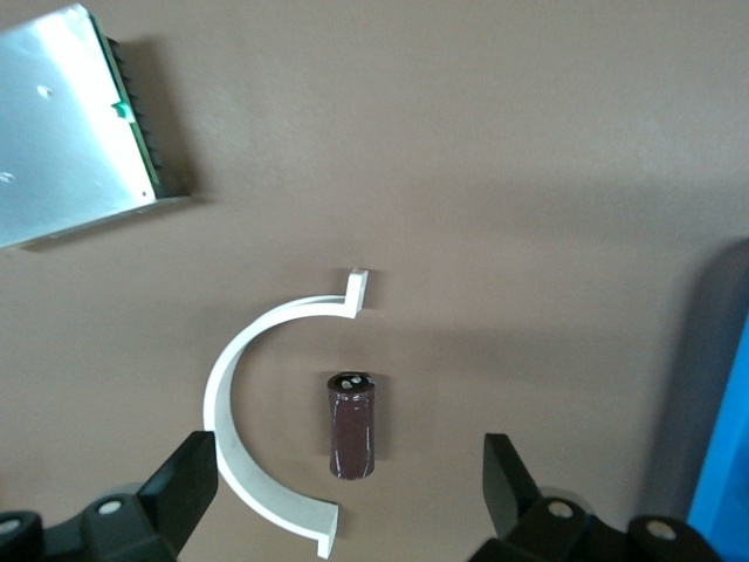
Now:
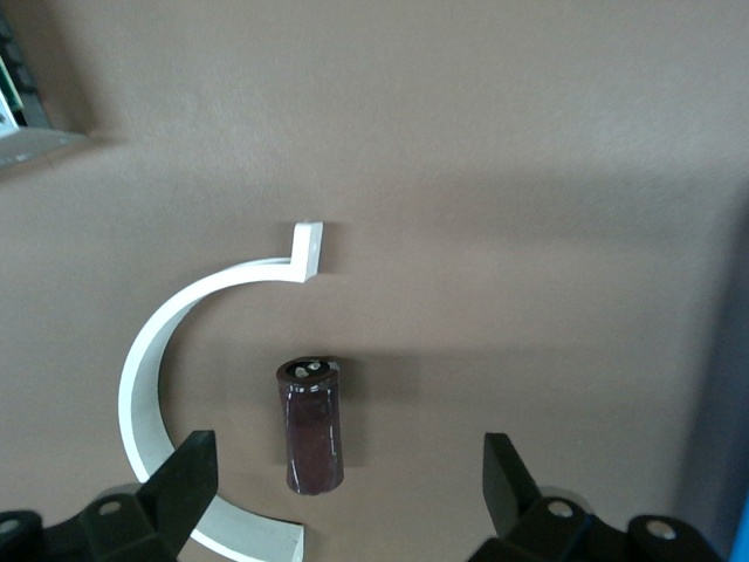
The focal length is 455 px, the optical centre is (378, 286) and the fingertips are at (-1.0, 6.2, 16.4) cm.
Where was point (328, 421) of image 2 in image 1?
[365, 423]
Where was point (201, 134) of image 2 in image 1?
[275, 195]
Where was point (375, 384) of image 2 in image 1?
[402, 393]
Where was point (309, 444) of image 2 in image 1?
[350, 440]
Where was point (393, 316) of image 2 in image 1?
[420, 342]
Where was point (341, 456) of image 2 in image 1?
[373, 450]
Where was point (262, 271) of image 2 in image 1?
[321, 307]
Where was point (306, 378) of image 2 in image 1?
[350, 389]
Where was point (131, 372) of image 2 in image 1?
[214, 384]
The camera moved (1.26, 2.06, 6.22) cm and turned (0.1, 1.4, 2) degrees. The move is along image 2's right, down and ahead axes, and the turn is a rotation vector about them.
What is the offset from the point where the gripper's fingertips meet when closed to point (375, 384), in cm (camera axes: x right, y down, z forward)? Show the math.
Match in image 1: (402, 393)
Lens distortion: small
With the camera's turn undone = (402, 393) rotated by (-0.1, -1.4, -2) degrees = (395, 393)
Parallax in x = 395 − 375 = 20 px
Pixels from centre = 395 − 378 = 17 px
Depth = (focal length × move right − pixels from centre × move ahead) / parallax = (455 × 1.26 − 17 × 6.22) / 20 = (573.3 − 105.74) / 20 = 467.56 / 20 = 23.4 cm
Right of the camera = (x − centre x) × depth / focal length = (375 − 378) × 23.4 / 455 = -0.2 cm
Down from the camera = (y − centre y) × depth / focal length = (384 − 286) × 23.4 / 455 = 5.0 cm
From the fingertips = (right, down, depth) − fingertips = (-0.2, 5.0, 23.4) − (-1.0, 6.2, 16.4) = (0.8, -1.2, 7.0) cm
Is that point where the fingertips would close? no
